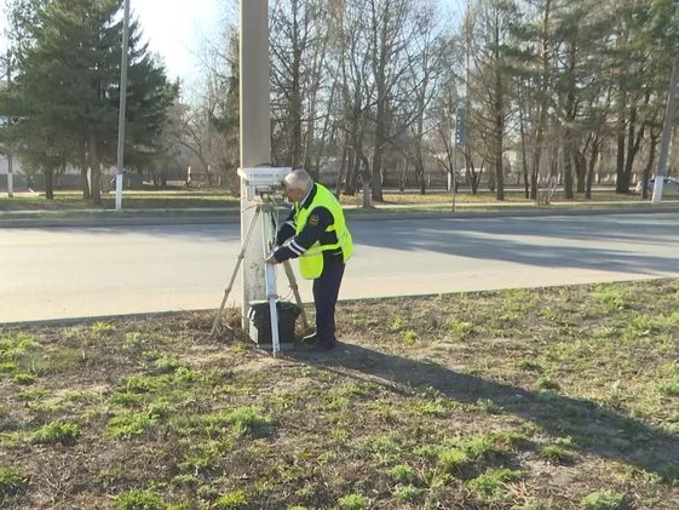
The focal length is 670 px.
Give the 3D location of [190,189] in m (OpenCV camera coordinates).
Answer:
(-11.92, -5.23, 53.30)

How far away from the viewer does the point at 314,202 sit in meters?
5.29

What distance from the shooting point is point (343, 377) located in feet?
16.1

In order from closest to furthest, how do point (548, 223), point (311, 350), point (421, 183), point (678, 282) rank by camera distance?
point (311, 350), point (678, 282), point (548, 223), point (421, 183)

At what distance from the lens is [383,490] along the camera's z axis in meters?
3.24

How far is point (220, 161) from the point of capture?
1712 inches

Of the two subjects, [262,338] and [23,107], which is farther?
[23,107]

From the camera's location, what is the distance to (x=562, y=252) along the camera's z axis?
1330cm

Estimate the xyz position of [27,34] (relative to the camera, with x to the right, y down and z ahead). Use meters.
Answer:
(-13.14, -9.28, 27.58)

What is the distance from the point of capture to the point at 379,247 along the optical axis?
45.3 ft

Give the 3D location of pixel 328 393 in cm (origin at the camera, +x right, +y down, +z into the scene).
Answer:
(-8, 93, 453)

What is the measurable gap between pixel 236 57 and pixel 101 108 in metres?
8.39

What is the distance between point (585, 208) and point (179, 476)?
2795cm

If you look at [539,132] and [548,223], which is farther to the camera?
[539,132]

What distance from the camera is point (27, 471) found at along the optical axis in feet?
10.5

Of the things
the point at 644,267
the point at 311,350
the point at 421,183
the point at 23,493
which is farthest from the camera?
the point at 421,183

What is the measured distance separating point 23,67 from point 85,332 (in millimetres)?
23654

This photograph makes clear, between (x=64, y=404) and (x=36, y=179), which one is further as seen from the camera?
(x=36, y=179)

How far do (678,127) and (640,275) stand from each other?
1602 inches

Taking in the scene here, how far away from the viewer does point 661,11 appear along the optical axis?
1497 inches

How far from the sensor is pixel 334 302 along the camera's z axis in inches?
220

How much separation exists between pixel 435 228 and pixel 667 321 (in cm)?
1232

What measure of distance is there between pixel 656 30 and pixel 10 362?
40.5 meters
